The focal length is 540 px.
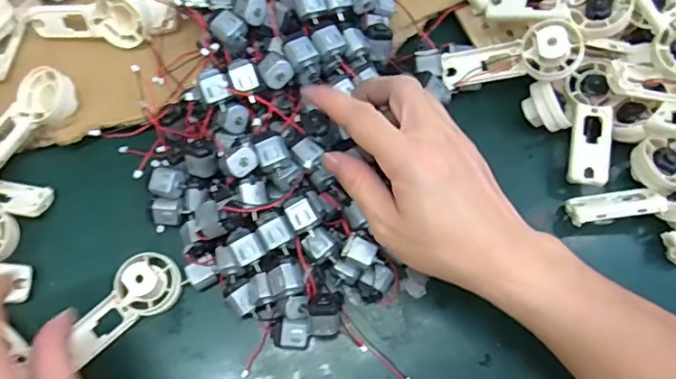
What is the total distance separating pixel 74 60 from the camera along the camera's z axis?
0.417m

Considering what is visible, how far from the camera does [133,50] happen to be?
415 millimetres

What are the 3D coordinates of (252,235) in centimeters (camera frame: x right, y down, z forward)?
(-5.2, 2.8, 32.8)

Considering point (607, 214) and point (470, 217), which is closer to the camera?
point (470, 217)

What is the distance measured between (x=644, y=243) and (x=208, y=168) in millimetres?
307

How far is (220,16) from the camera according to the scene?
1.187 ft

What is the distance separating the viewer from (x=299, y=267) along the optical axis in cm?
33.1

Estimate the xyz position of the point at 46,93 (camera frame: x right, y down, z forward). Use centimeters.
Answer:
(-21.0, -6.9, 38.6)

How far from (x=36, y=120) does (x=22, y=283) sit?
11.5cm

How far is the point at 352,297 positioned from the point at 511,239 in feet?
0.383

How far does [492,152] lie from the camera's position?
40.9 cm

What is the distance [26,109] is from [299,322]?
0.810 feet

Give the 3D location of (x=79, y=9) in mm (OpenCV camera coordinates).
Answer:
(-192, -134, 400)

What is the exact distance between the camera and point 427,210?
11.23 inches

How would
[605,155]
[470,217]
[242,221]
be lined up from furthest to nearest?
[605,155], [242,221], [470,217]

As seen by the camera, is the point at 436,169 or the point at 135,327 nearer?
the point at 436,169

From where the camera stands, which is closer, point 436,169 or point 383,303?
point 436,169

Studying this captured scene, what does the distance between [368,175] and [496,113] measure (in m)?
0.142

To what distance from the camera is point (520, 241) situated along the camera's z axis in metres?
0.297

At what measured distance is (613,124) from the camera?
0.374m

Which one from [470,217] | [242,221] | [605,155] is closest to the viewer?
[470,217]

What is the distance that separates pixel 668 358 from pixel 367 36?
0.858 ft

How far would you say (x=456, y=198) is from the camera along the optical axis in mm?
284
